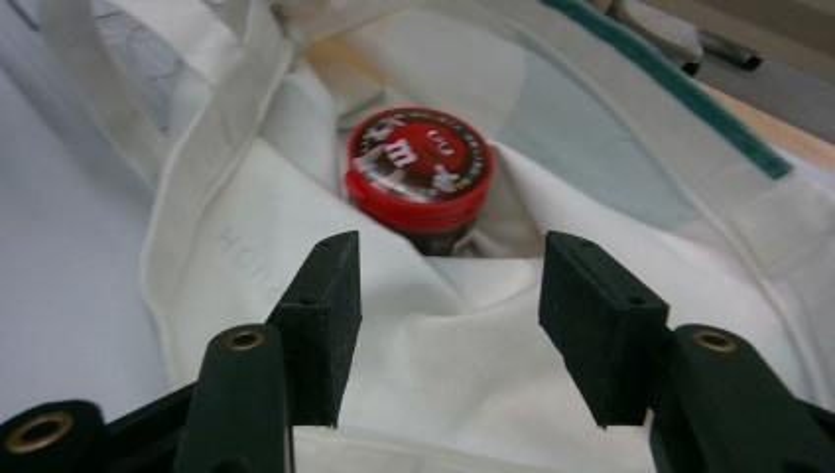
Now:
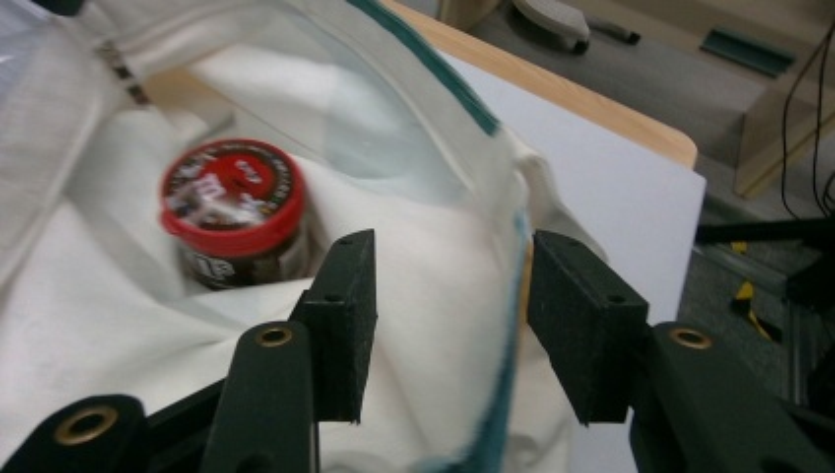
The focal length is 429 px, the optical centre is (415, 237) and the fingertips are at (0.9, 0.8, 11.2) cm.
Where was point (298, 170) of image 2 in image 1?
[491, 150]
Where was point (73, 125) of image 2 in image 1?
[265, 78]
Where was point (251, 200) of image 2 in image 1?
[443, 172]
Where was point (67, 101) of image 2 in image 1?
[255, 53]
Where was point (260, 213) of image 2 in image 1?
[453, 188]
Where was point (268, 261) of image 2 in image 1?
[444, 244]
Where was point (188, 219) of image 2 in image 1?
[375, 183]
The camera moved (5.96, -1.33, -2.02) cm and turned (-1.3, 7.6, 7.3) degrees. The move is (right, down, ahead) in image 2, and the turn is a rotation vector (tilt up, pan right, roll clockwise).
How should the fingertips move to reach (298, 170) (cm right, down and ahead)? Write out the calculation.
Match in image 1: (491, 150)
Lens distortion: small
Without the rotation = (491, 150) rotated by (1.3, -7.6, -7.3) degrees = (422, 136)
Disparity in x = 422 − 298 = 124 px
Pixels from centre = 422 − 415 = 7 px
Depth = (focal length × move right − pixels from centre × move ahead) ÷ disparity = (429 × 5.96 − 7 × (-2.02)) ÷ 124 = (2556.84 − (-14.14)) ÷ 124 = 2570.98 ÷ 124 = 20.7 cm
Right of the camera = (x − centre x) × depth ÷ focal length = (298 − 415) × 20.7 ÷ 429 = -5.6 cm
Down from the camera = (y − centre y) × depth ÷ focal length = (170 − 237) × 20.7 ÷ 429 = -3.2 cm
Offset = (right, down, depth) − fingertips = (-5.6, -3.2, 20.7) − (0.9, 0.8, 11.2) = (-6.5, -4.0, 9.5) cm
Between the fingers? no
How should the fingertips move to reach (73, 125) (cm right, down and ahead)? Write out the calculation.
Match in image 1: (265, 78)
Lens distortion: small
Without the rotation = (265, 78) rotated by (1.3, -7.6, -7.3) degrees = (175, 82)
Disparity in x = 175 − 73 = 102 px
Pixels from centre = 175 − 415 = -240 px
Depth = (focal length × move right − pixels from centre × move ahead) ÷ disparity = (429 × 5.96 − (-240) × (-2.02)) ÷ 102 = (2556.84 − 484.8) ÷ 102 = 2072.04 ÷ 102 = 20.3 cm
Right of the camera ≈ -16.4 cm
Down from the camera ≈ -5.4 cm
Offset = (right, down, depth) − fingertips = (-16.4, -5.4, 20.3) − (0.9, 0.8, 11.2) = (-17.3, -6.2, 9.1) cm
Between the fingers? no
